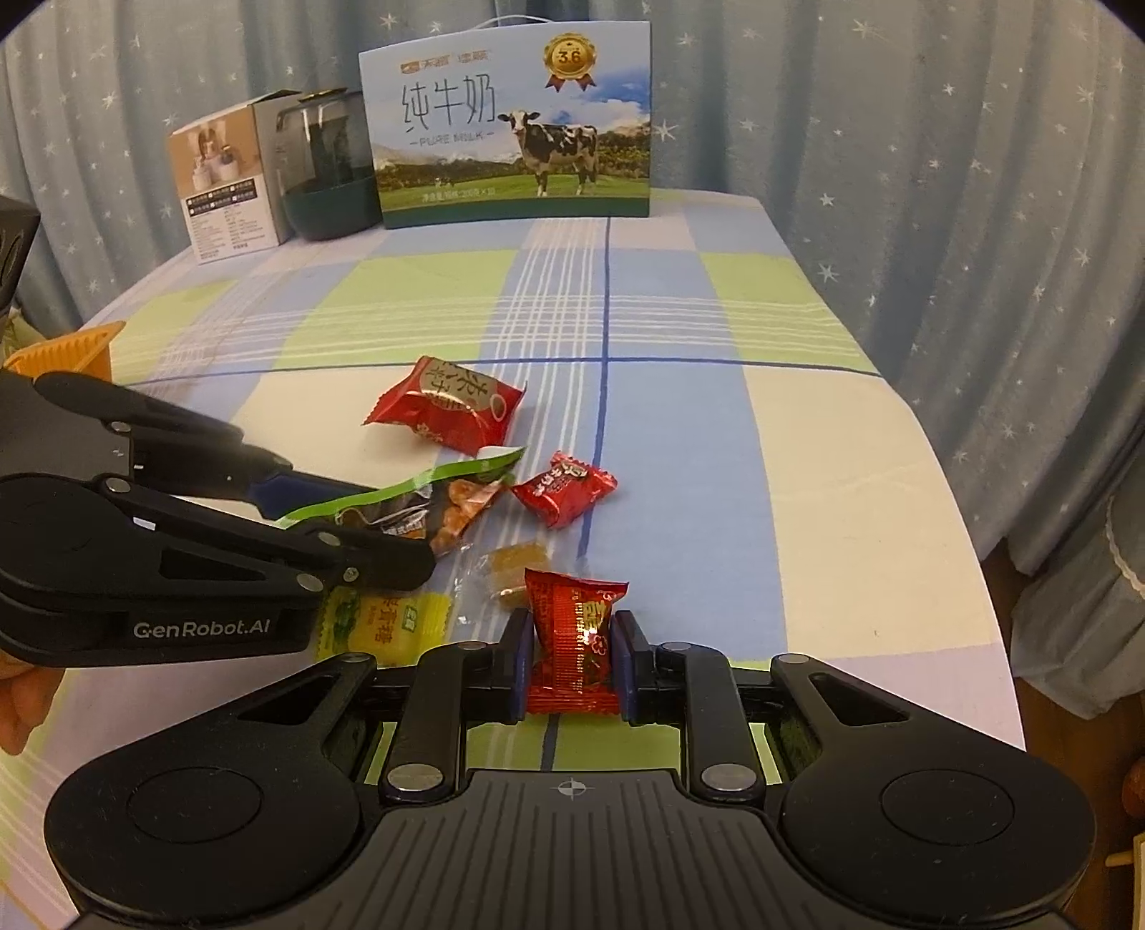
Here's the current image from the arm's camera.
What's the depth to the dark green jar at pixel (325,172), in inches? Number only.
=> 17.2
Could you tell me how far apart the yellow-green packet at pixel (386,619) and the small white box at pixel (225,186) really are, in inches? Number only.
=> 23.0
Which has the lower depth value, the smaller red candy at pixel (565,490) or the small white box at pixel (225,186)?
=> smaller red candy
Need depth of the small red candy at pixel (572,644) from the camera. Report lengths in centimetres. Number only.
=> 13.7
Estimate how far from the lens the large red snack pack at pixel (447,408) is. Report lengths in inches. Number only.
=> 9.0
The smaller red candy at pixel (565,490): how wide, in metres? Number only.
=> 0.023
